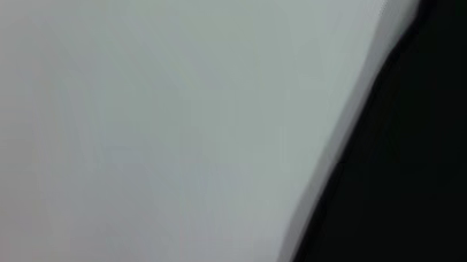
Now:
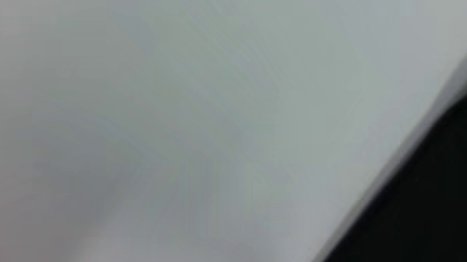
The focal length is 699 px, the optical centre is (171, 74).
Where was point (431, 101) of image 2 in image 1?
[364, 55]
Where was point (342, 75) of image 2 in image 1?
[234, 77]
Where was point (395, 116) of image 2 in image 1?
[320, 92]
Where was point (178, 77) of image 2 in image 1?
[25, 170]
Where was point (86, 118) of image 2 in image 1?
out of view
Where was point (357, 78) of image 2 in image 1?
[255, 73]
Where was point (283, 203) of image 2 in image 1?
[205, 247]
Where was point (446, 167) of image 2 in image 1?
[403, 122]
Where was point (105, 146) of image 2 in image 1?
out of view
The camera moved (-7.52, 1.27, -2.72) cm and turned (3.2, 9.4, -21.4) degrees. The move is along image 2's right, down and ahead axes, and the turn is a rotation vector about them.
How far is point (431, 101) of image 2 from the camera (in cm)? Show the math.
In image 1: (364, 55)
Lens distortion: small
Corrected for the turn = (364, 55) rotated by (-3.2, -9.4, 21.4) degrees = (235, 142)
Parallax in x = 235 - 431 = -196 px
Pixels from centre = 235 - 171 = 64 px
Depth = (focal length × move right - pixels from centre × move ahead) / parallax = (699 × (-7.52) - 64 × (-2.72)) / (-196) = (-5256.48 - (-174.08)) / (-196) = -5082.4 / (-196) = 25.9 cm
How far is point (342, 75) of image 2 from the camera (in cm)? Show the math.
In image 1: (234, 77)
Lens distortion: small
Corrected for the turn = (234, 77) rotated by (-3.2, -9.4, 21.4) degrees = (109, 117)
Parallax in x = 109 - 342 = -233 px
Pixels from centre = 109 - 171 = -62 px
Depth = (focal length × move right - pixels from centre × move ahead) / parallax = (699 × (-7.52) - (-62) × (-2.72)) / (-233) = (-5256.48 - 168.64) / (-233) = -5425.12 / (-233) = 23.3 cm
